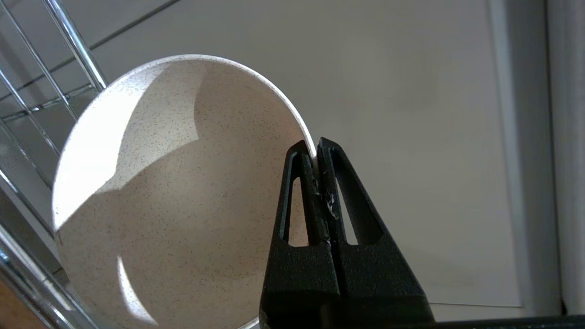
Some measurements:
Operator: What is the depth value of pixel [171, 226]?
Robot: 18.1 cm.
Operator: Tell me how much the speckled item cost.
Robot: Can't tell from the photo.
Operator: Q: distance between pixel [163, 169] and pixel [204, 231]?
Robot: 4.3 cm.
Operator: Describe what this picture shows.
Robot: A black gripper is holding the rim of a speckled off-white bowl beside a metal wire rack, with a plain pale surface behind.
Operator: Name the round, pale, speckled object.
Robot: A bowl.
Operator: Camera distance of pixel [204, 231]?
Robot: 18.3 cm.
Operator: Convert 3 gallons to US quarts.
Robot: 3 US gallons is 12 US quarts.
